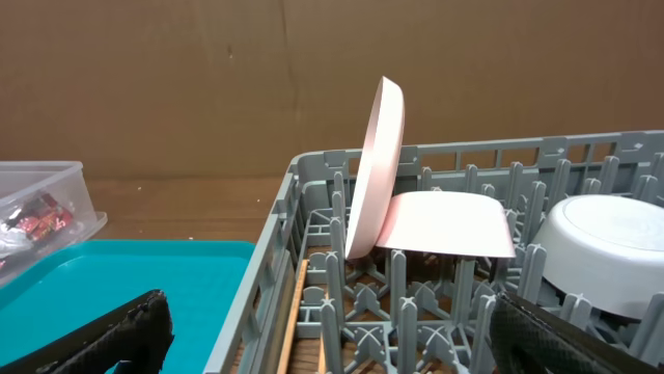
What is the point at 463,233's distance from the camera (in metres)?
0.254

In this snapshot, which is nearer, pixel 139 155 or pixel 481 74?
pixel 481 74

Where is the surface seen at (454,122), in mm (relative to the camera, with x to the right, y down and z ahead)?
(213, -107, 567)

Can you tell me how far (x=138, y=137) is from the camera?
0.661 m

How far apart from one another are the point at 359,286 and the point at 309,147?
34.9cm

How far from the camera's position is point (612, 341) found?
265mm

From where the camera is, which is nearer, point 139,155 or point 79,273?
point 79,273

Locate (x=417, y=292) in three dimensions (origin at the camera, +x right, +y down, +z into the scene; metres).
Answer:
(0.081, 0.097, 0.306)

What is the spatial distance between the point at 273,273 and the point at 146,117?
51.2cm

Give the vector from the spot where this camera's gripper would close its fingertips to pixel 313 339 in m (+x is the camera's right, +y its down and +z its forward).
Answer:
(-0.014, 0.105, 0.211)

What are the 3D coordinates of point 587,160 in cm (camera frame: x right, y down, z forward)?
(33.6, -3.2, 43.2)

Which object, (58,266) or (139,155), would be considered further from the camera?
(139,155)

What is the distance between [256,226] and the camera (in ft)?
1.619

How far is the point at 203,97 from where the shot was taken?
0.607 meters

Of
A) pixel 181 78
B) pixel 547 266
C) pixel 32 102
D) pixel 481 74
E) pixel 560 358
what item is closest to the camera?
pixel 560 358

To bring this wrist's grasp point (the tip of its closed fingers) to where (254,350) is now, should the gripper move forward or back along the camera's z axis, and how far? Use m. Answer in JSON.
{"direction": "forward", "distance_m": 0.131}

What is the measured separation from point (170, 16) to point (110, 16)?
110 millimetres

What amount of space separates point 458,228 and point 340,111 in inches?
14.70

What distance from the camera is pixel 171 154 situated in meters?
0.667

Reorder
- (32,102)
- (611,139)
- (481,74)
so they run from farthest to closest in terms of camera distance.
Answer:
1. (32,102)
2. (481,74)
3. (611,139)

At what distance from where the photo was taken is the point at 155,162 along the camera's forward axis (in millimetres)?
681

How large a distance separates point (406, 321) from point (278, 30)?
0.487 m

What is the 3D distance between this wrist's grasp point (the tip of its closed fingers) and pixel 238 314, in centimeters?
13.4

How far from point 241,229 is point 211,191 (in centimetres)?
16.2

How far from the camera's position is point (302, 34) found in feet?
1.772

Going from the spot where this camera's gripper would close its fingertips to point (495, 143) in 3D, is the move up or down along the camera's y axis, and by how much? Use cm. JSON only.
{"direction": "up", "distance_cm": 8.8}

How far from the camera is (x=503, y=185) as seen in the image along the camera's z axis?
444mm
